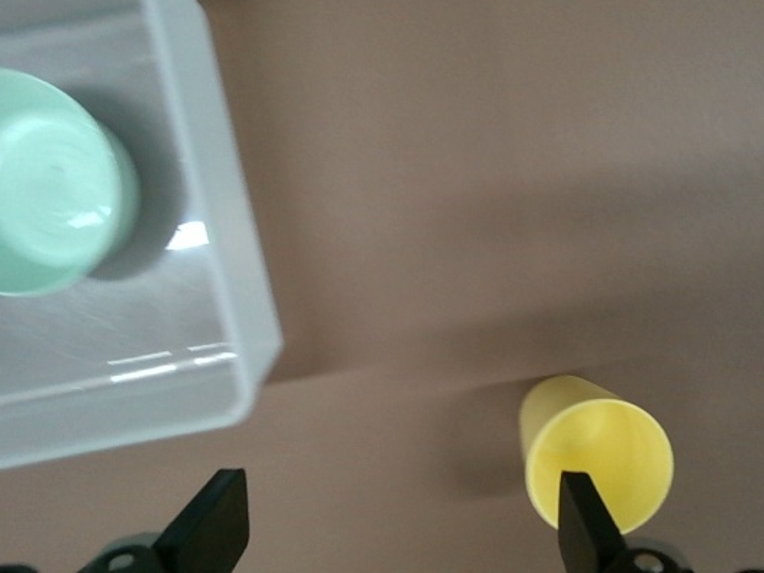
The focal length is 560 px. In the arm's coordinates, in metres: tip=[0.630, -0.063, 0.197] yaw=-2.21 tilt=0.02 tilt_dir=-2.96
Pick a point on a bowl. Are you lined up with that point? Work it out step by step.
Bowl: at (54, 193)
Spot straight below the gripper: (416, 360)
Gap right in the image ≈ -0.221 m
Gap up in the image ≈ 0.110 m
Image right, in the arm's axes = (cos(yaw), sin(yaw)) = (cos(-2.21), sin(-2.21)) = (-0.597, -0.803)
Image up, in the arm's axes = (-sin(yaw), cos(yaw)) = (0.803, -0.597)
Move = gap right · image right + gap up · image up = -0.221 · (-0.597, -0.803) + 0.110 · (0.803, -0.597) = (0.220, 0.112) m
New position = tip + move = (0.630, -0.063) + (0.220, 0.112) = (0.850, 0.049) m
Distance to move = √(0.220² + 0.112²) = 0.247 m
Lined up (within 0.02 m)? 0.247 ≥ 0.02, so no
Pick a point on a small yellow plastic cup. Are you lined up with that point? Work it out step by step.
Small yellow plastic cup: at (580, 427)
Spot straight below the gripper: (416, 360)
Gap right in the image ≈ 0.104 m
Gap up in the image ≈ -0.045 m
Image right, in the arm's axes = (cos(yaw), sin(yaw)) = (cos(-2.21), sin(-2.21)) = (-0.597, -0.803)
Image up, in the arm's axes = (-sin(yaw), cos(yaw)) = (0.803, -0.597)
Move = gap right · image right + gap up · image up = 0.104 · (-0.597, -0.803) + (-0.045) · (0.803, -0.597) = (-0.098, -0.057) m
New position = tip + move = (0.630, -0.063) + (-0.098, -0.057) = (0.532, -0.120) m
Distance to move = √((-0.098)² + (-0.057)²) = 0.113 m
Lined up (within 0.02 m)? 0.113 ≥ 0.02, so no
